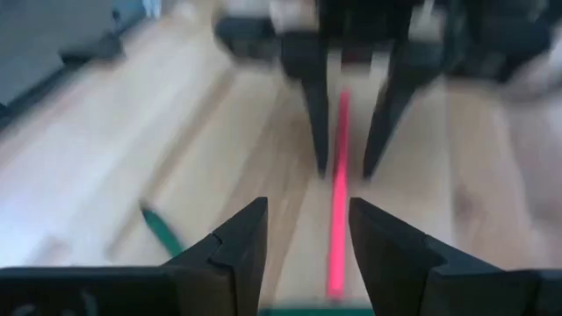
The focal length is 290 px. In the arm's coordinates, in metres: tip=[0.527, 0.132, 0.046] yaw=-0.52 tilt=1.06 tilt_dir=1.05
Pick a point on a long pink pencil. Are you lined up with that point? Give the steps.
Long pink pencil: at (336, 273)
Going straight down, the gripper lands at: (299, 263)
Offset right in the picture ≈ 0.019 m
Offset up in the picture ≈ -0.005 m
Picture right, in the arm's axes = (cos(yaw), sin(yaw)) = (cos(-0.52), sin(-0.52)) = (0.868, -0.497)
Picture up, in the arm's axes = (-sin(yaw), cos(yaw)) = (0.497, 0.868)
Move = offset right * picture right + offset up * picture up = 0.019 * (0.868, -0.497) + (-0.005) * (0.497, 0.868) = (0.014, -0.014) m
Target = tip + move = (0.527, 0.132) + (0.014, -0.014) = (0.541, 0.118) m
Length of the move = sqrt(0.014^2 + (-0.014)^2) = 0.01980 m
Lined up (within 0.02 m)? 0.01980 < 0.02, so yes
